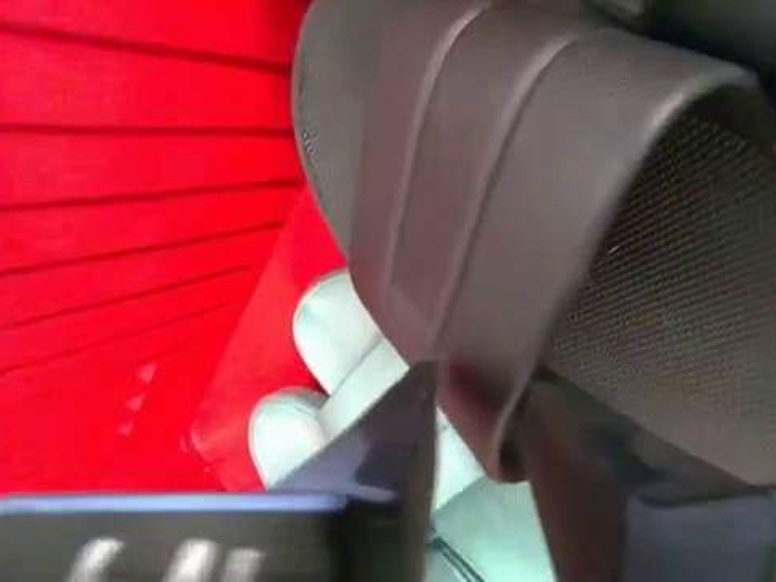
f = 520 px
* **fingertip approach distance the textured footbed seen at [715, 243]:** 14 mm
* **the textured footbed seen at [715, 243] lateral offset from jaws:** 50 mm to the right
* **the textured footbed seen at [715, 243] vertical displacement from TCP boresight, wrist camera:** 26 mm up
